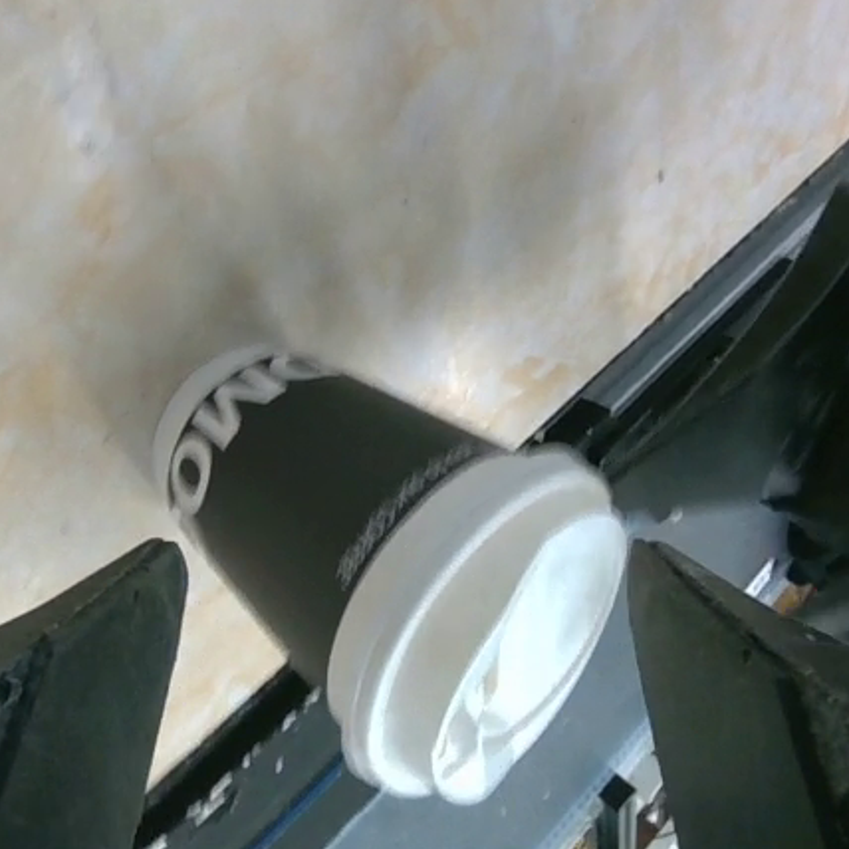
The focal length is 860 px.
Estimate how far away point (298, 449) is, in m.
0.212
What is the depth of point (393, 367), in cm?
31.0
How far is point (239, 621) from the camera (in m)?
0.318
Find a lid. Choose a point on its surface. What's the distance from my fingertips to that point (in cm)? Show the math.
Where the fingertips would meet: at (403, 560), depth ≈ 14.9 cm
Lid: at (490, 582), depth ≈ 17.7 cm
Forward = object depth - fingertip depth = 17.7 - 14.9 = 2.8 cm
Right of the fingertips ≈ 1.8 cm
Down from the fingertips ≈ 0.8 cm
Straight-line distance = sqrt(forward^2 + right^2 + down^2) = sqrt(2.8^2 + 1.8^2 + 0.8^2) = 3.4 cm
